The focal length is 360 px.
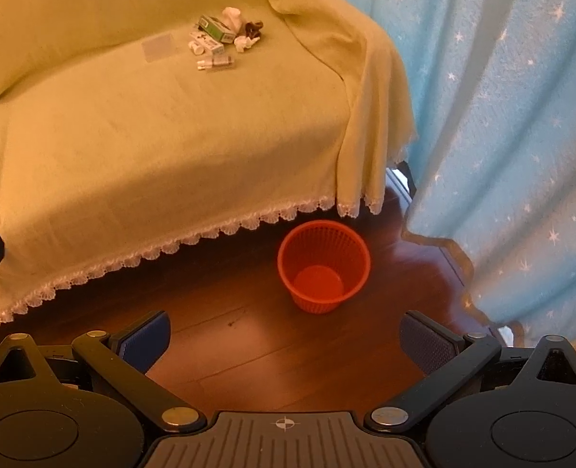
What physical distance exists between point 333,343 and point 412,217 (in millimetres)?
381

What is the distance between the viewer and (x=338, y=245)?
34.91 inches

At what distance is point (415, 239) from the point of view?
3.044 ft

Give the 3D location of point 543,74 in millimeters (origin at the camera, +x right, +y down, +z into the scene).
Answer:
(382, -236, 388)

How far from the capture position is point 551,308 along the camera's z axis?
60.1 cm

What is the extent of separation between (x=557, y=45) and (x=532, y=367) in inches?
20.52

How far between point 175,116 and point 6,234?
1.530 ft

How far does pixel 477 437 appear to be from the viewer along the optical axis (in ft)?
0.170

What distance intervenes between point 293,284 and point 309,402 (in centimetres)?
30.8

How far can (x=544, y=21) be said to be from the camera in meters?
0.335

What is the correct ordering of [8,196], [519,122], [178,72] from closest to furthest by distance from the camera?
[519,122] → [8,196] → [178,72]

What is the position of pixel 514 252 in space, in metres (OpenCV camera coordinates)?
(0.493, 0.044, 0.659)

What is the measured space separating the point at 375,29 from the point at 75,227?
0.753m

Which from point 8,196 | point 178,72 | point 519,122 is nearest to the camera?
point 519,122

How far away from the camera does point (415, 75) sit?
2.522ft

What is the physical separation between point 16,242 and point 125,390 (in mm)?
775

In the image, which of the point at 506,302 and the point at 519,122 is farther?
the point at 506,302

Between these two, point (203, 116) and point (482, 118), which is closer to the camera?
point (482, 118)

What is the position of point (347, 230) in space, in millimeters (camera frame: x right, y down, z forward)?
(141, -8, 833)

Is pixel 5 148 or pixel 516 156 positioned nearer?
pixel 516 156

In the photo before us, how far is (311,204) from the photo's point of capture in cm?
87.5

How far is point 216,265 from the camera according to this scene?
950mm

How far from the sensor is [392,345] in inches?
34.33
